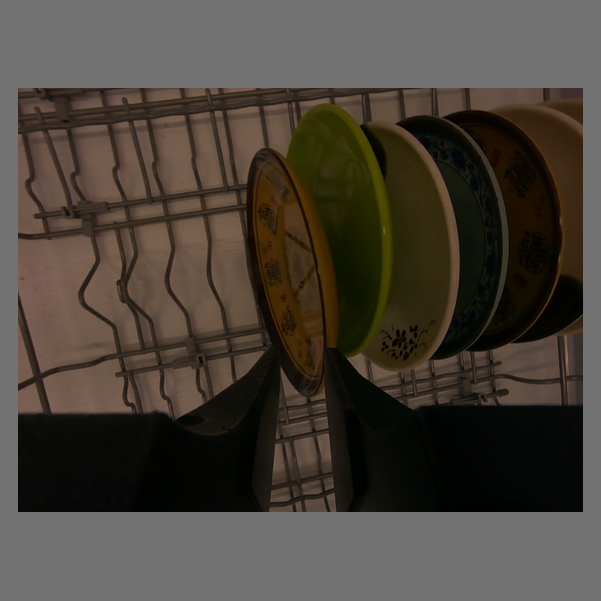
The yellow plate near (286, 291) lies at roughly 22 cm from the camera.
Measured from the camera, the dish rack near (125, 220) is 27 cm away.
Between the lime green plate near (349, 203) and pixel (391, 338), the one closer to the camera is the lime green plate near (349, 203).
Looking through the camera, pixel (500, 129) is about 18 cm away.
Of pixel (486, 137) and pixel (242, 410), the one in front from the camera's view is pixel (242, 410).
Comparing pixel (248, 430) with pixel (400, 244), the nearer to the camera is pixel (248, 430).
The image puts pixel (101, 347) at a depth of 28 cm.
